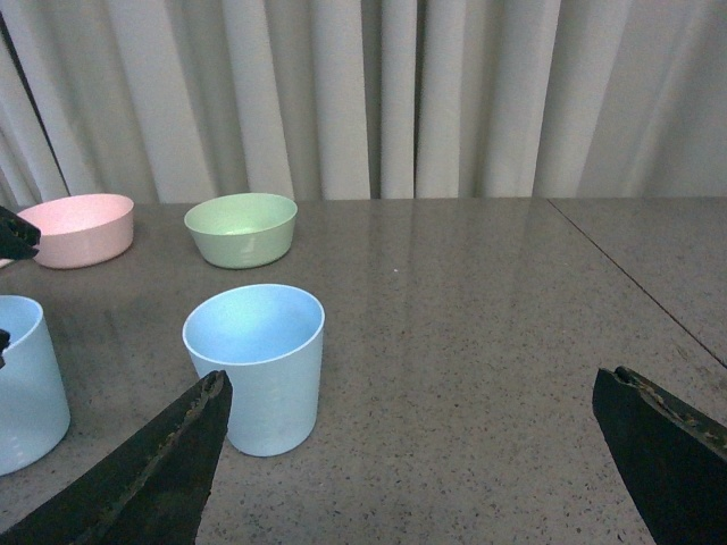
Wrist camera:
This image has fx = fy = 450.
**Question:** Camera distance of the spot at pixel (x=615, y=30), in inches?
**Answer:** I'd say 21.4 inches.

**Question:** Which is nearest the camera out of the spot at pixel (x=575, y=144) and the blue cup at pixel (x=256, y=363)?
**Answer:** I'd say the blue cup at pixel (x=256, y=363).

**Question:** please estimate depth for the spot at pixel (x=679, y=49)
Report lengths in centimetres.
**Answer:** Roughly 59.2 centimetres.

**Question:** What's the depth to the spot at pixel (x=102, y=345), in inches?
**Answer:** The depth is 14.3 inches.

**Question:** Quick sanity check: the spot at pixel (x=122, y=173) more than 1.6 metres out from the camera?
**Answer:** Nope.

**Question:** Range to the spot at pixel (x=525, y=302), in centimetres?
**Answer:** It's 41.4 centimetres away.

